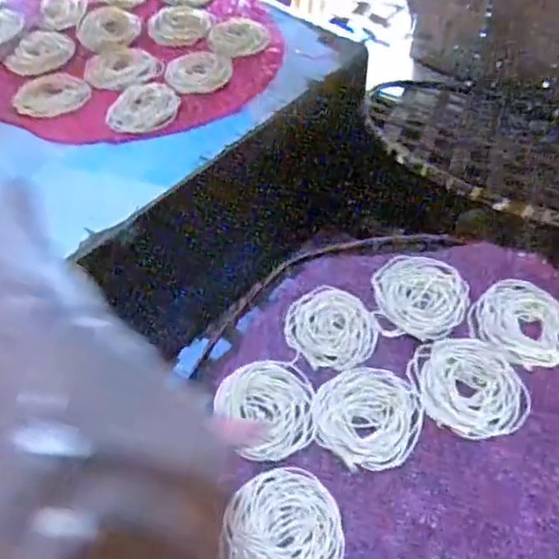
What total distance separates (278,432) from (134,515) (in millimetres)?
271

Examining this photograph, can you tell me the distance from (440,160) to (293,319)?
24.3cm

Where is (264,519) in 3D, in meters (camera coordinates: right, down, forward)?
(-0.010, 0.154, 0.370)

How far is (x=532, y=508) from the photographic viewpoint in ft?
1.25

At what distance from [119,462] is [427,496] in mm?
298

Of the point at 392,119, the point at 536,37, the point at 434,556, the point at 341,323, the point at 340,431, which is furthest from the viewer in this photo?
the point at 536,37

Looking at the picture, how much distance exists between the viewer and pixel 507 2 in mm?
735

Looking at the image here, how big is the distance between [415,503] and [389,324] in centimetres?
13.6

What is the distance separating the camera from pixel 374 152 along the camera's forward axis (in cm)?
56.0

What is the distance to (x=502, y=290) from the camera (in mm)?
478

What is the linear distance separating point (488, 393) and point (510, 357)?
38 mm

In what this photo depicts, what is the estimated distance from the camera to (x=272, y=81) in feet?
2.01

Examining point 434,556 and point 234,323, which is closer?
point 434,556

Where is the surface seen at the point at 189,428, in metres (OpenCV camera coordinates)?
(-0.025, 0.041, 0.161)

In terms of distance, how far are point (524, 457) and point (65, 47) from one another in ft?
2.02

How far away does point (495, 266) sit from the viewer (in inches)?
19.37

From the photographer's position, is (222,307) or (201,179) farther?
(201,179)

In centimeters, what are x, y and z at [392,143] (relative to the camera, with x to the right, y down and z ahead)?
(11.0, -13.2, 56.2)

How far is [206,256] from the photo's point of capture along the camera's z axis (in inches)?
19.54

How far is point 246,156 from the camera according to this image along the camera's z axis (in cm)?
54.8

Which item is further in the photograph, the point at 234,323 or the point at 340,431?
the point at 234,323

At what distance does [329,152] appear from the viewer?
0.56 m

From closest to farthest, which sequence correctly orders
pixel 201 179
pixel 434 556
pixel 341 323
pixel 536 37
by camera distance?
pixel 434 556 < pixel 341 323 < pixel 201 179 < pixel 536 37
